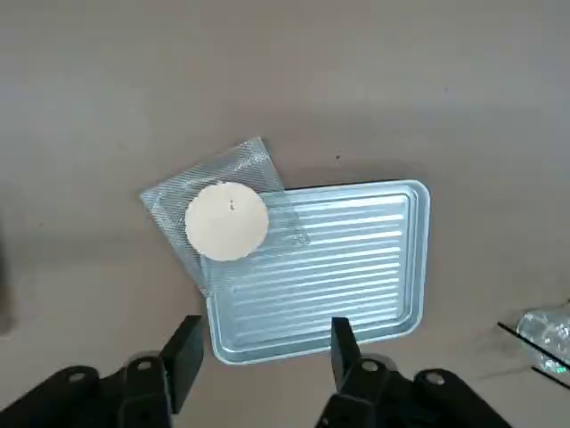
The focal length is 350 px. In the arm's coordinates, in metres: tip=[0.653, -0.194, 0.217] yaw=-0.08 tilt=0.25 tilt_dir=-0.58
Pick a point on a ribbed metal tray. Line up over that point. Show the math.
Ribbed metal tray: at (359, 271)
Going straight down, the gripper lands at: (236, 219)
Error right in the image ≈ 0.143 m
Error up in the image ≈ -0.075 m
Image right, in the arm's axes = (cos(yaw), sin(yaw)) = (cos(-0.08), sin(-0.08)) = (0.997, -0.080)
Image up, in the arm's axes = (-sin(yaw), cos(yaw)) = (0.080, 0.997)
Move = error right × image right + error up × image up = 0.143 × (0.997, -0.080) + (-0.075) × (0.080, 0.997) = (0.137, -0.086) m
Goal = tip + move = (0.653, -0.194) + (0.137, -0.086) = (0.790, -0.280) m
Distance to move = √(0.137² + (-0.086)²) = 0.162 m
Lined up already (within 0.02 m)? 0.162 ≥ 0.02, so no
